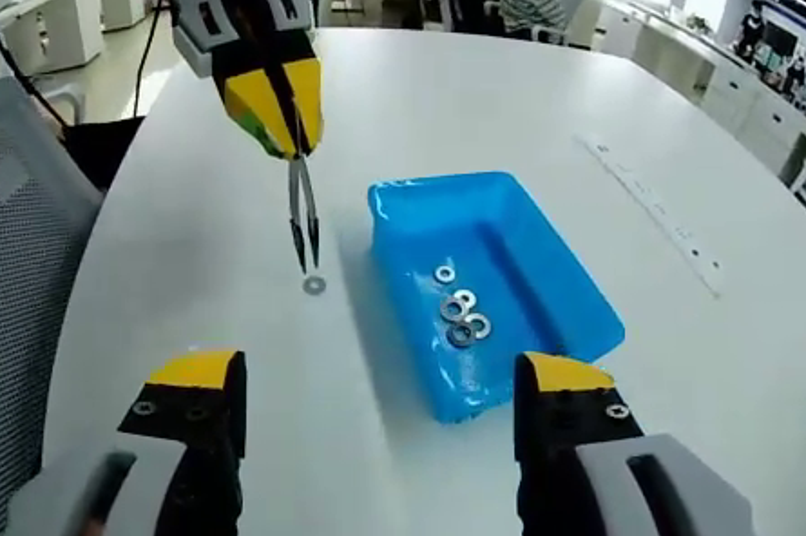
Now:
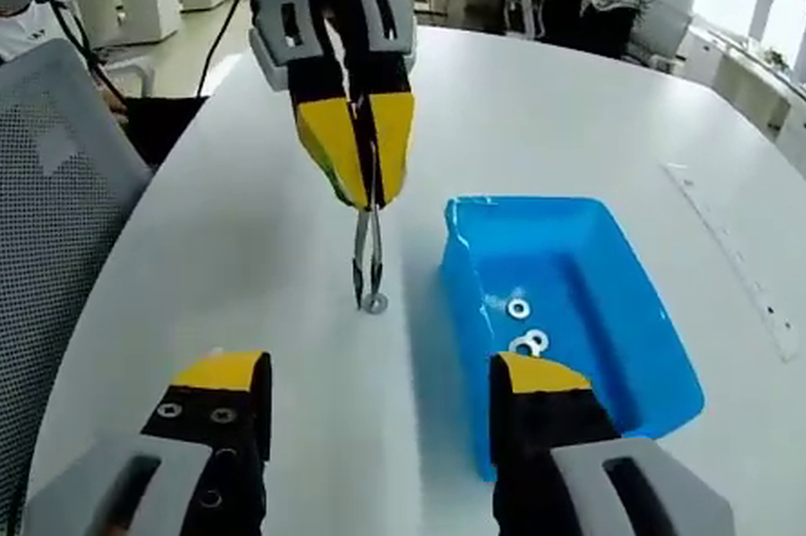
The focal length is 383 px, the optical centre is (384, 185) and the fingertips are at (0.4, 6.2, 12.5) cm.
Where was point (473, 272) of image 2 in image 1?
[400, 247]
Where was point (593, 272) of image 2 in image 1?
[510, 235]
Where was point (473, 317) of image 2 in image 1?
[406, 286]
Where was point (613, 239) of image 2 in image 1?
[524, 206]
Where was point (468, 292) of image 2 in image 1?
[398, 266]
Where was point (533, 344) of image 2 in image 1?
[462, 302]
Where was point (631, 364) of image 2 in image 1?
[553, 309]
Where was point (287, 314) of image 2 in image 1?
[241, 305]
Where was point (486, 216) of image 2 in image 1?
[407, 197]
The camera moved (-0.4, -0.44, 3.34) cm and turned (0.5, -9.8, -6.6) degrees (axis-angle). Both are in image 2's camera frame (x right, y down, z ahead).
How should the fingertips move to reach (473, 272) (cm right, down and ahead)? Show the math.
In image 1: (400, 247)
Lens distortion: too large to triangulate
Estimated depth: about 19.3 cm
Right of the camera: about 4.6 cm
Down from the camera: about 4.6 cm
Offset = (right, down, depth) - fingertips = (4.6, 4.6, 19.3) - (0.4, 6.2, 12.5) = (4.2, -1.6, 6.8) cm
Between the fingers? no
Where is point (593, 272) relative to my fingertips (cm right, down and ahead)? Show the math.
In image 1: (510, 235)
Lens distortion: too large to triangulate
Estimated depth: about 24.1 cm
Right of the camera: about 14.9 cm
Down from the camera: about 6.2 cm
Offset = (right, down, depth) - fingertips = (14.9, 6.2, 24.1) - (0.4, 6.2, 12.5) = (14.5, 0.0, 11.6) cm
Between the fingers? no
